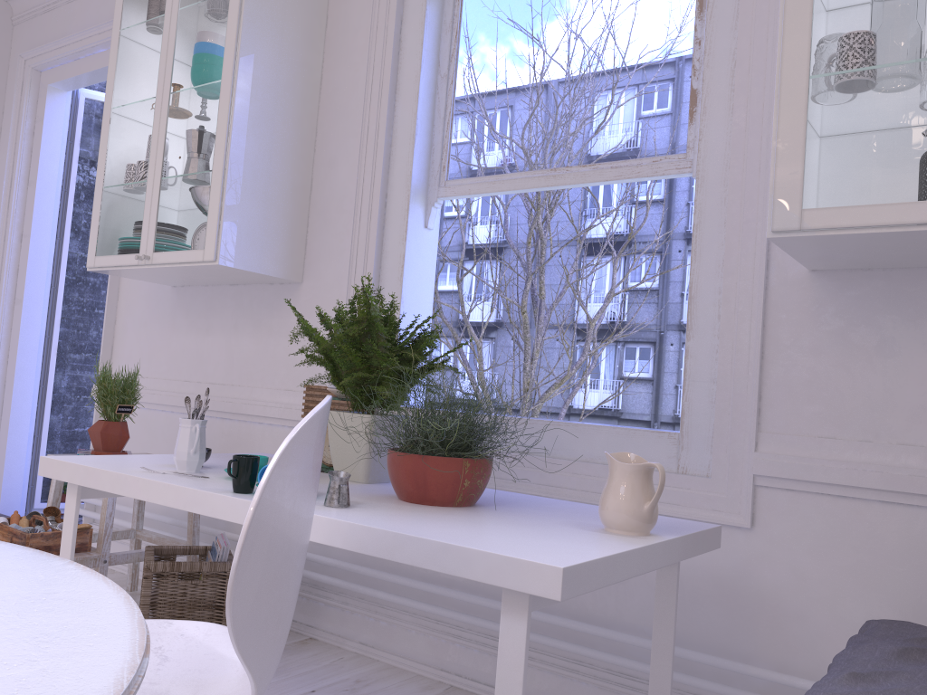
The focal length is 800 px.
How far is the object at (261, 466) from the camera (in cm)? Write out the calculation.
Edge pixels: (227, 466), (268, 462)
Real size ≈ 10.0 cm
Apparent size = √((268 - 227)² + (466 - 462)²) = 41 px
Distance = focal length · real size / apparent size = 800 · 10.0 / 41 = 195.1 cm
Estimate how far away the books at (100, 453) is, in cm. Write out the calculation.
Edge pixels: (76, 451), (132, 452)
Real size ≈ 20.0 cm
Apparent size = √((132 - 76)² + (452 - 451)²) = 56 px
Distance = focal length · real size / apparent size = 800 · 20.0 / 56 = 285.7 cm
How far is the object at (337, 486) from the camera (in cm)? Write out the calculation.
Edge pixels: (337, 470), (337, 507)
Real size ≈ 7.4 cm
Apparent size = 507 - 470 = 37 px
Distance = focal length · real size / apparent size = 800 · 7.4 / 37 = 160.0 cm
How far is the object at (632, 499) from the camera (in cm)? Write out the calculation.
Edge pixels: (632, 453), (632, 536)
Real size ≈ 16.3 cm
Apparent size = 536 - 453 = 83 px
Distance = focal length · real size / apparent size = 800 · 16.3 / 83 = 157.1 cm
